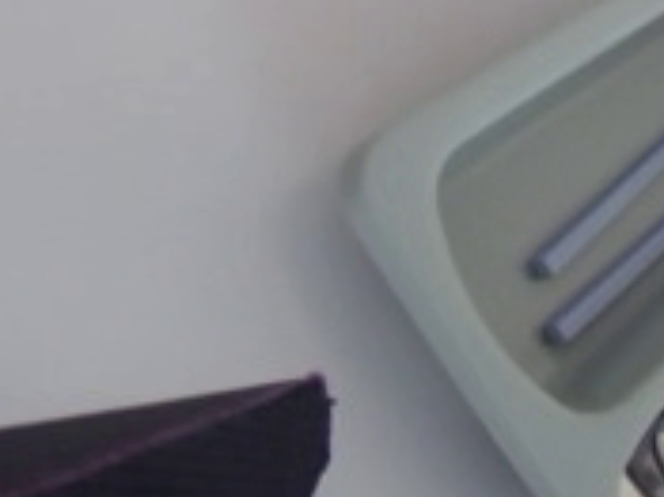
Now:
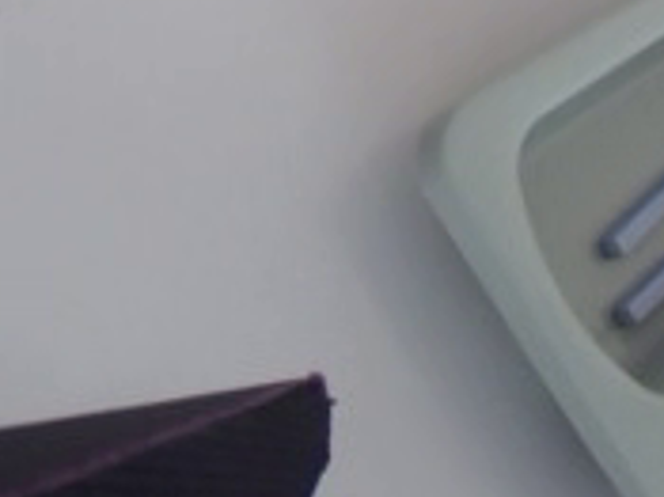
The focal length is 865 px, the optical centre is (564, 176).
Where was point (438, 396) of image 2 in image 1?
[367, 414]
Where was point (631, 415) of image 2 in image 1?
[552, 433]
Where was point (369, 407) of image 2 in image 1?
hidden
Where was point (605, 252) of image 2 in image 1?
[534, 272]
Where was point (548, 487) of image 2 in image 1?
out of view
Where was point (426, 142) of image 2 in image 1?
[348, 169]
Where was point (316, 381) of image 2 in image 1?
on the gripper
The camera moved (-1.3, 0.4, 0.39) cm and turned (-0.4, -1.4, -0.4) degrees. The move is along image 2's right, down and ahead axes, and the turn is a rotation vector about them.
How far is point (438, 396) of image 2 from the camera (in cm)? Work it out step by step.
Match in image 1: (367, 414)
Lens distortion: too large to triangulate
Estimated depth ≈ 19.2 cm
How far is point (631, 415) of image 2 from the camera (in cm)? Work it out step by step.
Match in image 1: (552, 433)
Lens distortion: too large to triangulate
Estimated depth ≈ 18.3 cm
